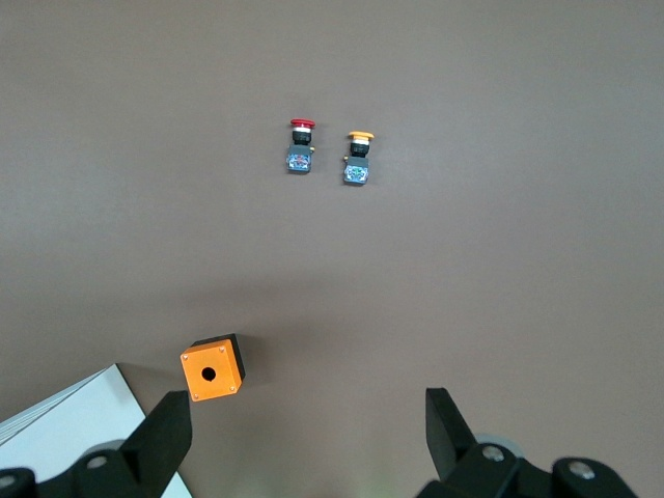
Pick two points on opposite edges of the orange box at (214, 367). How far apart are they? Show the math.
Real size ≈ 8.7 cm
Opposite edges: (184, 375), (241, 361)
Size in pixels = √((241 − 184)² + (375 − 361)²) = 59 px
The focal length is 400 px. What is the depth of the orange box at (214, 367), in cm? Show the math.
Depth = focal length × real size / size in pixels = 400 × 8.7 / 59 = 59.0 cm
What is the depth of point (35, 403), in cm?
68.4
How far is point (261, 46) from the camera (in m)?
0.62
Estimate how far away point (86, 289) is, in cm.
66.3
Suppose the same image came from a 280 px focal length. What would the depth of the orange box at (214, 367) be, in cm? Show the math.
Depth = focal length × real size / size in pixels = 280 × 8.7 / 59 = 41.3 cm
